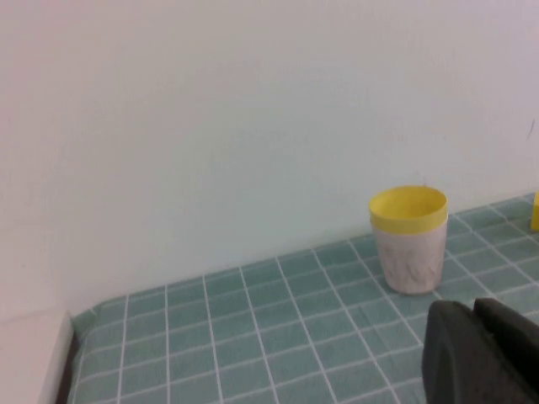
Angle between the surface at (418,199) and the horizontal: 75 degrees
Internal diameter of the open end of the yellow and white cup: 6.9 cm
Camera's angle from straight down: 65 degrees
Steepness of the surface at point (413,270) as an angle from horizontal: 79 degrees
